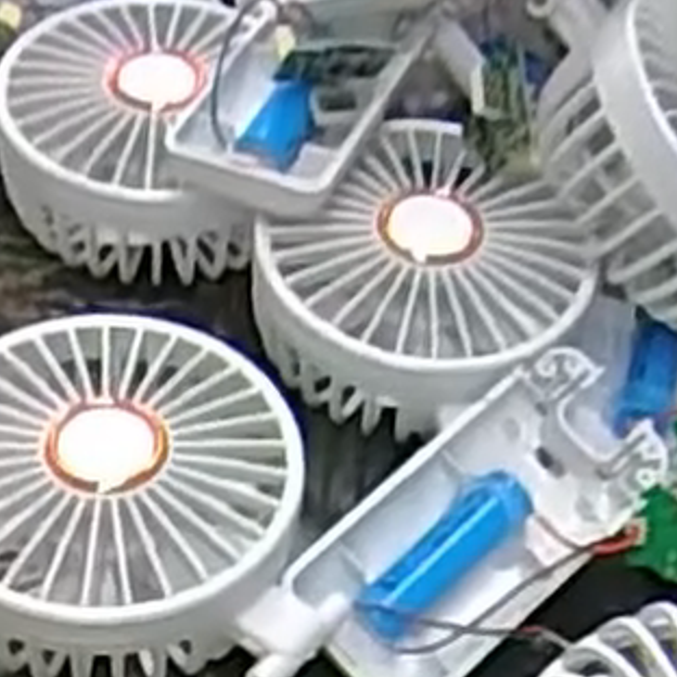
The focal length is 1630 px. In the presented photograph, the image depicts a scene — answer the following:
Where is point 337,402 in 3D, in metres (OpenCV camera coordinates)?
(0.000, 0.017, 0.428)

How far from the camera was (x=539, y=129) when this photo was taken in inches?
16.71

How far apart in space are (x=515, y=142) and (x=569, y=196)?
24mm

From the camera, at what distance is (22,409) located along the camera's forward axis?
37.1cm

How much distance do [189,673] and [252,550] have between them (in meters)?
0.041

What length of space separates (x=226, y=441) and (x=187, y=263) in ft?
0.348

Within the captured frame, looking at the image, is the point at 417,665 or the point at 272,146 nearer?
the point at 417,665

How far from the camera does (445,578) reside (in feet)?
1.236

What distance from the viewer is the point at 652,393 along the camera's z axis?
429 millimetres

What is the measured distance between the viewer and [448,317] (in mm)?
430

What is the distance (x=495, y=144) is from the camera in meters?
0.434

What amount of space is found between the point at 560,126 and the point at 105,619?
17.4 cm

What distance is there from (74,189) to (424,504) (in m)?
0.127

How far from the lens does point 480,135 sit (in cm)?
43.9

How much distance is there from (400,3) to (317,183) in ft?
0.209

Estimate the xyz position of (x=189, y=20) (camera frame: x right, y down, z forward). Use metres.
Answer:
(-0.043, -0.091, 0.480)

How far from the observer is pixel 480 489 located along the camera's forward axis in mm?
379

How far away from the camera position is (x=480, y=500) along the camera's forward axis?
14.88 inches

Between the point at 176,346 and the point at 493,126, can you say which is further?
the point at 493,126

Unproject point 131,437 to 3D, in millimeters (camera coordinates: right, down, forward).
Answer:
(-47, 22, 367)

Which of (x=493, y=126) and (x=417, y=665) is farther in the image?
(x=493, y=126)
